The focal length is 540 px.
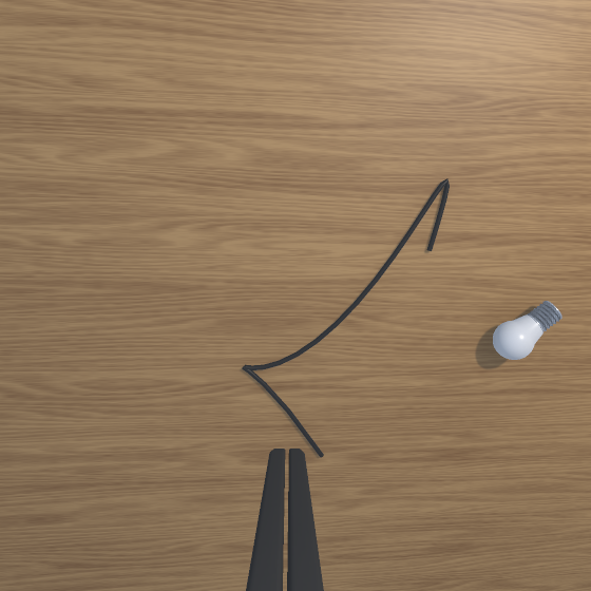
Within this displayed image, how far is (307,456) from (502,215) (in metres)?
0.22

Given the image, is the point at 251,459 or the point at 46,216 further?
the point at 251,459

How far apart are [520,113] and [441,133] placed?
0.180ft

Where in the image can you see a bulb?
[525, 331]

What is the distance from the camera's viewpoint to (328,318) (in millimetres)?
368

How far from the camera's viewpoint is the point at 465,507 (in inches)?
16.45

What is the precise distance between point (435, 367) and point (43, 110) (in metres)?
0.30

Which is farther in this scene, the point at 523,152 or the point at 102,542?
the point at 102,542

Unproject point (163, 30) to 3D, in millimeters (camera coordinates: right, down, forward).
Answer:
(-78, -156, 315)

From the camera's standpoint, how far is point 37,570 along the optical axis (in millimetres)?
384

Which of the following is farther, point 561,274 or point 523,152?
point 561,274

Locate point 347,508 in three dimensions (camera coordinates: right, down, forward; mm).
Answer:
(39, 160, 404)

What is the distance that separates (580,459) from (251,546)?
26.4cm

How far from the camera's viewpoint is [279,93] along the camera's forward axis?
0.33 meters

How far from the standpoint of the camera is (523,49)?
0.34 meters

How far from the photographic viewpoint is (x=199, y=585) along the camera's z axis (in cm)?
40.3

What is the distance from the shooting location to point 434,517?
41.6 cm

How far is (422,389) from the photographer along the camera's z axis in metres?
0.39
